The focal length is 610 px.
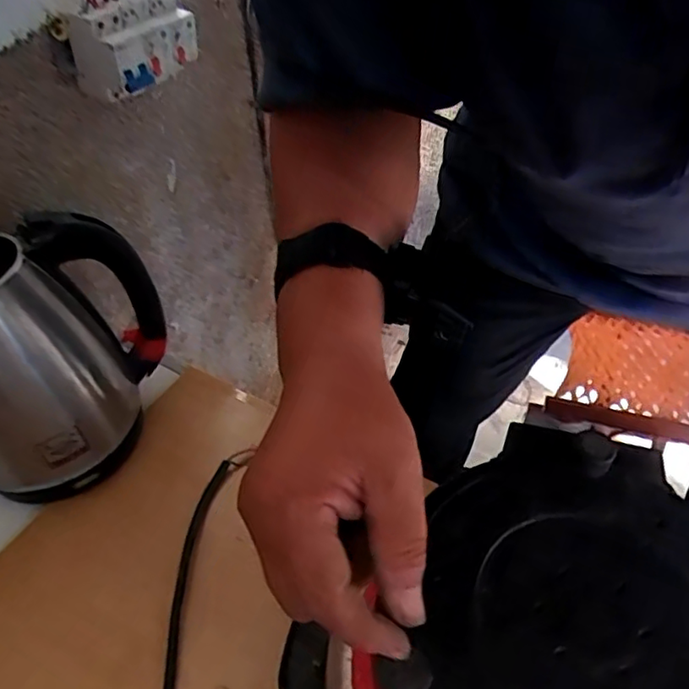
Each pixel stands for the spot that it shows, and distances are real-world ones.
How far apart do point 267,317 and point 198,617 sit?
0.726 m

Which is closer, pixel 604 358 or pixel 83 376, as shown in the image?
pixel 83 376

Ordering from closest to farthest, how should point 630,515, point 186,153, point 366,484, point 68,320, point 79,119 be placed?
point 366,484, point 630,515, point 68,320, point 79,119, point 186,153

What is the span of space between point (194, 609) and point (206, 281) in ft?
1.742

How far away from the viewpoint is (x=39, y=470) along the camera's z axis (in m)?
0.491

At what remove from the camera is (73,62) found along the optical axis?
1.860 feet

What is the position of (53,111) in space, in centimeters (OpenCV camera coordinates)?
(-28.3, -22.6, 58.6)

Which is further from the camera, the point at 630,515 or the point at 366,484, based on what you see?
the point at 630,515

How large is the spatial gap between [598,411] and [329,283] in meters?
0.728

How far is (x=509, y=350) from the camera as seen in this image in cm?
64.6

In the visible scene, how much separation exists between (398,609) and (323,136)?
0.846ft

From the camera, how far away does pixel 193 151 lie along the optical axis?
0.765 metres

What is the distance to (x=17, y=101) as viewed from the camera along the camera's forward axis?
551 mm

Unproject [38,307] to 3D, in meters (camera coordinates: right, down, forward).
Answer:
(-0.233, -0.028, 0.457)

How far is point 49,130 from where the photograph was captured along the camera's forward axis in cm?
59.4

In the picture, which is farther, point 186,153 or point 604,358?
point 604,358

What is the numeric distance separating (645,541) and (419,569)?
0.154 metres

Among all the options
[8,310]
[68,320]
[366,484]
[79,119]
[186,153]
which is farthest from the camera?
[186,153]

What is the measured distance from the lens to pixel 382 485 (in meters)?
0.256

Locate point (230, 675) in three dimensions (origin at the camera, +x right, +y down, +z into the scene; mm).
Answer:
(-83, 240, 434)

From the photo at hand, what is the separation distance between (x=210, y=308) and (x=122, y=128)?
31.8 centimetres

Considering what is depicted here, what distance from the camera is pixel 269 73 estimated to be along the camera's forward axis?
1.185ft

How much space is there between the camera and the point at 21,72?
538mm
